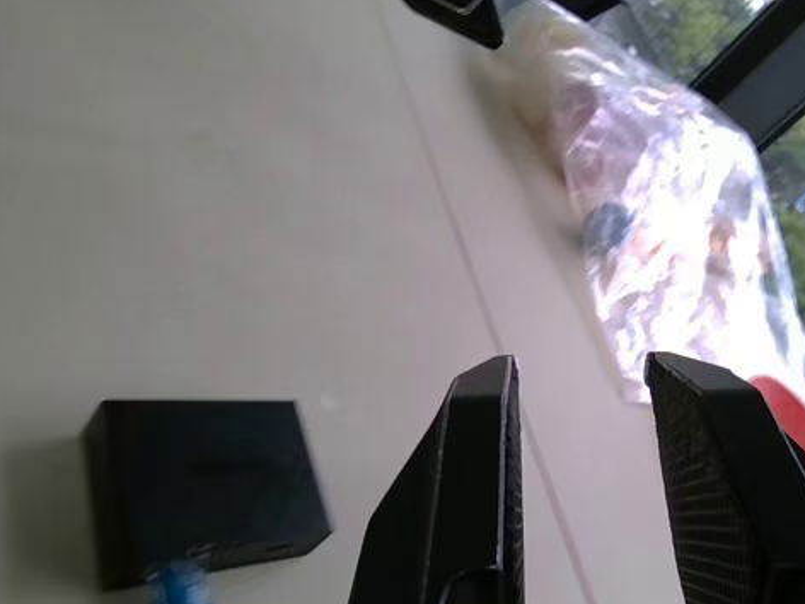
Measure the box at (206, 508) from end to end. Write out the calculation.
Physical span ≈ 4.5 cm
Edge pixels: (186, 399), (218, 570)
Apparent span = √((218 - 186)² + (570 - 399)²) = 174 px
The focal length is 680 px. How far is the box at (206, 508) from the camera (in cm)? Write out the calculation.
Distance = focal length · physical span / apparent span = 680 · 4.5 / 174 = 17.6 cm
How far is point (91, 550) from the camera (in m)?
0.156
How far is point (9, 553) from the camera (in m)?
0.145
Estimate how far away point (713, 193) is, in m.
0.519
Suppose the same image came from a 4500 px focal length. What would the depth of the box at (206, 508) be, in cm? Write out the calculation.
Distance = focal length · physical span / apparent span = 4500 · 4.5 / 174 = 116.4 cm
